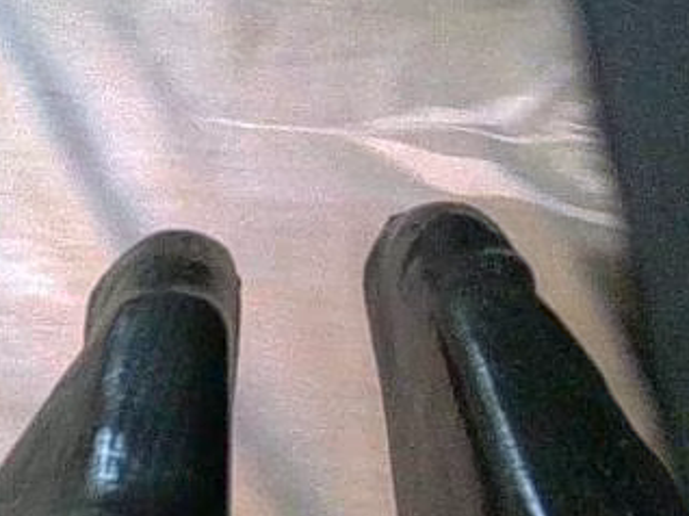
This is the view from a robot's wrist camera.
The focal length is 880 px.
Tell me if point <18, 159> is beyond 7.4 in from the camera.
yes
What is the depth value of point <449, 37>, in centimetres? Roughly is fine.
about 40 cm
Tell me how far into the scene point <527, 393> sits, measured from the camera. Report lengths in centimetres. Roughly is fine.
about 6 cm
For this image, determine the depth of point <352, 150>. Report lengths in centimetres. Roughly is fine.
about 35 cm
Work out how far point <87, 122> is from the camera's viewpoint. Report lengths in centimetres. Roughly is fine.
about 36 cm
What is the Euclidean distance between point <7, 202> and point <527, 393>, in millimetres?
about 301 mm
